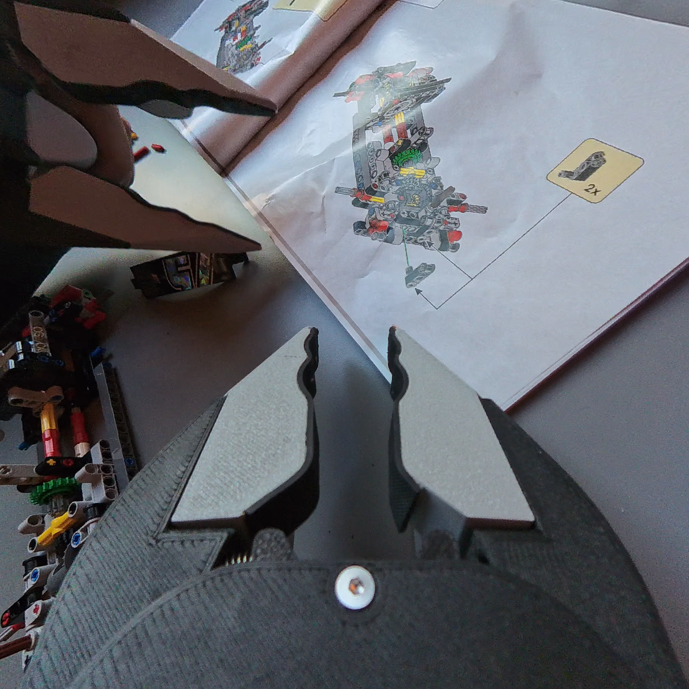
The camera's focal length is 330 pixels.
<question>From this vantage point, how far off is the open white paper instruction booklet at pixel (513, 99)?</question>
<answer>17.1 cm</answer>
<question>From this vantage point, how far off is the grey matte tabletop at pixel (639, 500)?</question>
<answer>10.1 cm</answer>
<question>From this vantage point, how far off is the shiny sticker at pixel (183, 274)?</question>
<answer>22.4 cm</answer>
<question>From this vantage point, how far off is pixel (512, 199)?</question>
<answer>15.4 cm</answer>
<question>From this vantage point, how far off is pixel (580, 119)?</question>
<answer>15.2 cm</answer>
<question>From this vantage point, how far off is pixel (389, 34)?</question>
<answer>22.7 cm</answer>
